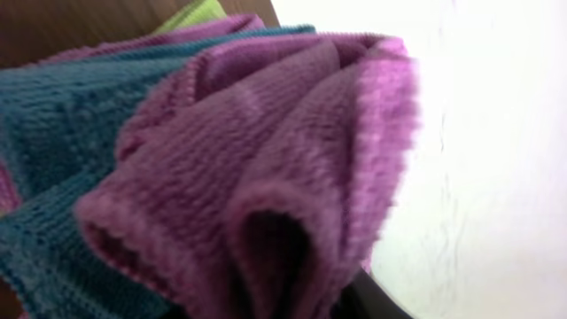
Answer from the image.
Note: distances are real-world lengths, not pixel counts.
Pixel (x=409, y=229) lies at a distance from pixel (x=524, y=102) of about 11 in.
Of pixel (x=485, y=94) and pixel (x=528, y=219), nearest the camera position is pixel (x=485, y=94).
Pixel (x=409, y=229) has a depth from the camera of 19 in.
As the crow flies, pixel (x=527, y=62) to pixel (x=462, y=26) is 3 in.
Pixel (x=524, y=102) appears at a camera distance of 12 in.
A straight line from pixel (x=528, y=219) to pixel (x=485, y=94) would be 9 in long.
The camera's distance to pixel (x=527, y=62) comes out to 11 in.
